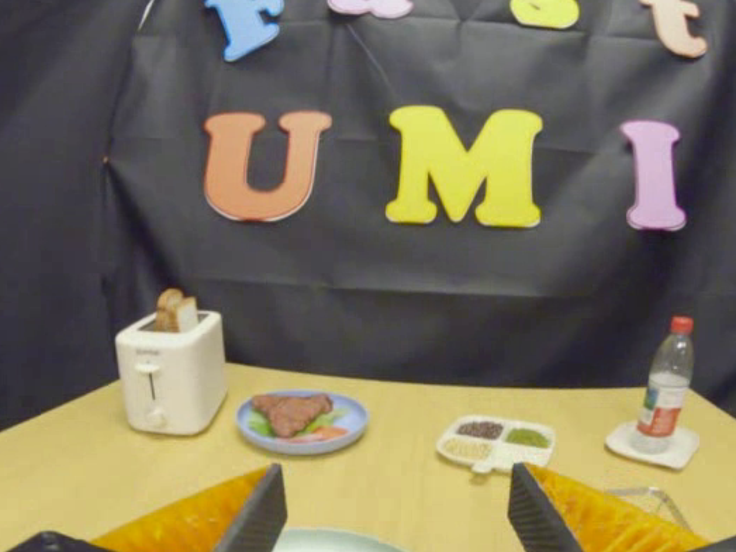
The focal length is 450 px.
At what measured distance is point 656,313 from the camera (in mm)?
940

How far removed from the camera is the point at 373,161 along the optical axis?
40.55 inches

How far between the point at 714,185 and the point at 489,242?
0.638 meters

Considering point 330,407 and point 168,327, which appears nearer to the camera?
point 168,327

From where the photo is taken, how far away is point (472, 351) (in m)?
1.005

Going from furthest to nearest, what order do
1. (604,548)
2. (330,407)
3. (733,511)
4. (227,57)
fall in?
(227,57) → (330,407) → (733,511) → (604,548)

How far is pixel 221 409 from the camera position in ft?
2.202

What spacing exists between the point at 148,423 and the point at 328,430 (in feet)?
0.840

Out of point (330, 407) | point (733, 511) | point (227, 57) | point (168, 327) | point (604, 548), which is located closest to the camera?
point (604, 548)

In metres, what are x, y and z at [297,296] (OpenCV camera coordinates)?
(-0.164, 0.054, 1.047)

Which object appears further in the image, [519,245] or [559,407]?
[519,245]

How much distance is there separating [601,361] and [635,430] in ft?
1.431

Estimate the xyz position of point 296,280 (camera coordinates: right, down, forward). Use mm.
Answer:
(-167, 13, 1048)

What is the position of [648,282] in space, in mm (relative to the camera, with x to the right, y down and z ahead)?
(667, 19, 940)

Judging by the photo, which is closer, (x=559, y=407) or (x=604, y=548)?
(x=604, y=548)

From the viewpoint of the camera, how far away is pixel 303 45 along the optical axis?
3.430 ft

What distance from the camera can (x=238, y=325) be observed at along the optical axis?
106.0 centimetres

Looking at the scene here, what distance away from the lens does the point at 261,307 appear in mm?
1055

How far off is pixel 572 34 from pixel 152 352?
1244mm

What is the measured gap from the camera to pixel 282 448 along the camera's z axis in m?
0.539

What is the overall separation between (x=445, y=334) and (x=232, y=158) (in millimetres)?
706

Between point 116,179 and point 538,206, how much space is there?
3.504ft

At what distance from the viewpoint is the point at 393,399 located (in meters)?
0.780
